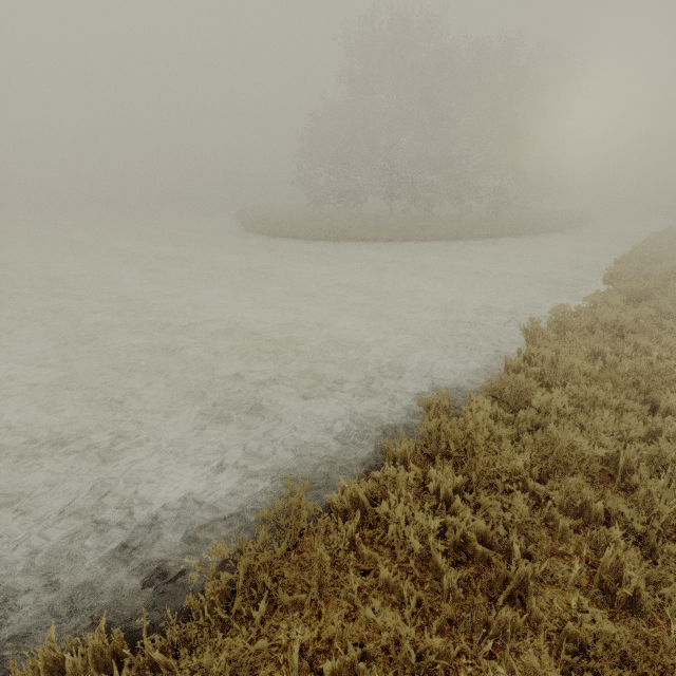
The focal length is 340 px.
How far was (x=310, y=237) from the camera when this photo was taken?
76.1 ft

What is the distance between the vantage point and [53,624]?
2490 mm

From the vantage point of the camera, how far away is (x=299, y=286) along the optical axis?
13.0 meters

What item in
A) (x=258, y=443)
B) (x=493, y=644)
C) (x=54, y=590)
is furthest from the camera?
(x=258, y=443)

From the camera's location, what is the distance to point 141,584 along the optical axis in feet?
9.73

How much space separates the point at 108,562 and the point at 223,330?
20.9 feet

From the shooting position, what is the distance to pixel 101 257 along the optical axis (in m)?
18.0

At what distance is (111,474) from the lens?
432 centimetres

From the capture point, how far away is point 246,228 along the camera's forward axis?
26625 mm

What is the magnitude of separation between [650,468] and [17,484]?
25.3 feet

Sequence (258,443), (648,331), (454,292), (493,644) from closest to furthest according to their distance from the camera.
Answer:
1. (493,644)
2. (258,443)
3. (648,331)
4. (454,292)

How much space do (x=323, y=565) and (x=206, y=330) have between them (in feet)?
24.5

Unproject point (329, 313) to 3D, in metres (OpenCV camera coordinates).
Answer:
(-0.27, -0.76, 10.33)

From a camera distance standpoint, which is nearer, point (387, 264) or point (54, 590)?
point (54, 590)

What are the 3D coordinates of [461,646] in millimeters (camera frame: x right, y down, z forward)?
(919, 2307, 2523)

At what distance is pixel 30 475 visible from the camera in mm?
4344

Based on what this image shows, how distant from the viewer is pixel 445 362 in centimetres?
694

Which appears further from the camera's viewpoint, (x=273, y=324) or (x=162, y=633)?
(x=273, y=324)

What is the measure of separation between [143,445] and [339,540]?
3.36 metres

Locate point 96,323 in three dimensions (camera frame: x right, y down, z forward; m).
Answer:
(-6.68, -0.39, 9.36)

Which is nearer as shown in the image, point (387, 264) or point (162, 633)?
point (162, 633)
